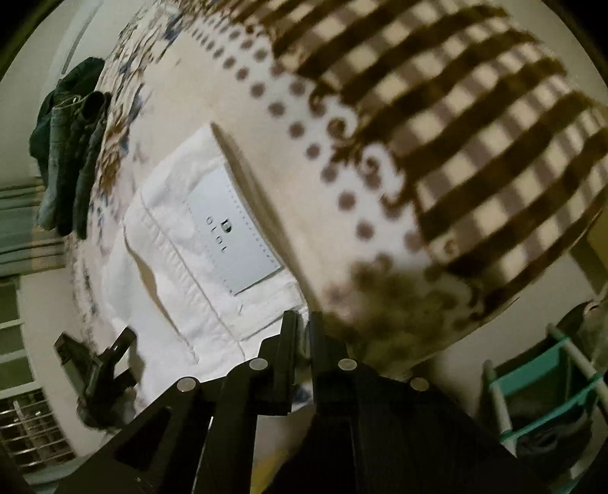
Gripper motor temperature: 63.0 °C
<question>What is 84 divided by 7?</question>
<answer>84 divided by 7 is 12.</answer>
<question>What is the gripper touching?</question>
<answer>The edge of the white garment</answer>
<question>Tell me the distance from the viewpoint to the point at (327, 290). Roughly is fine. Spell it out.</question>
<answer>one hundred thirteen millimetres</answer>
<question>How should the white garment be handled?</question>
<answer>Grip the fabric edge and lift gently</answer>
<question>Tell me the distance from the camera to the pants at pixel (198, 257). Roughly is fine. Spell it out.</question>
<answer>one hundred thirty-three millimetres</answer>
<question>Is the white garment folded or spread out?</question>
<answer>The white garment is folded.</answer>
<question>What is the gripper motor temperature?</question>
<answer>63.0 °C</answer>
